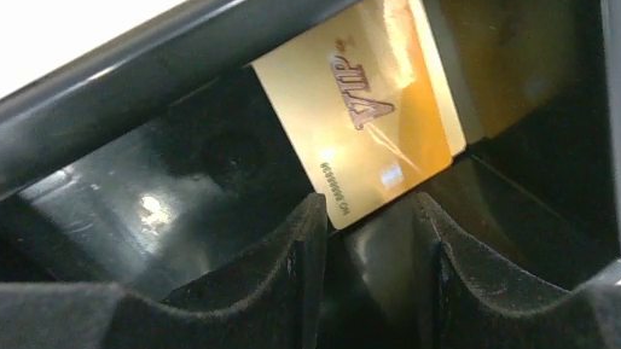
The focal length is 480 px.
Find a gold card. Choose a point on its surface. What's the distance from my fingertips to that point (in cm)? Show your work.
Where the fingertips would meet: at (367, 201), depth ≈ 15.0 cm
Gold card: at (361, 111), depth ≈ 16.7 cm
Forward = object depth − fingertip depth = 16.7 − 15.0 = 1.7 cm
Right of the fingertips ≈ -0.2 cm
Down from the fingertips ≈ -3.0 cm
Total distance = √(forward² + right² + down²) = √(1.7² + (-0.2)² + (-3.0)²) = 3.5 cm
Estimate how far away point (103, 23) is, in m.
0.124
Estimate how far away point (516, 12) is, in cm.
12.2
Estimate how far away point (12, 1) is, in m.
0.114
